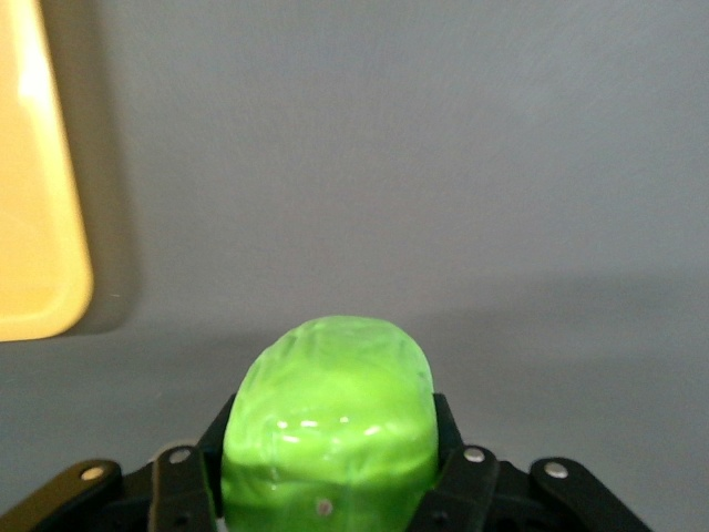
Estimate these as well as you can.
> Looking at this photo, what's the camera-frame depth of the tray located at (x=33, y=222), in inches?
It's roughly 9.8 inches from the lens.
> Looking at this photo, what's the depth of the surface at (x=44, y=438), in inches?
It's roughly 10.9 inches from the lens.
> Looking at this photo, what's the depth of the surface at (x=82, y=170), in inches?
It's roughly 9.7 inches from the lens.
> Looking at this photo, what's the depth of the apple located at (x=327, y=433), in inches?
It's roughly 4.6 inches from the lens.
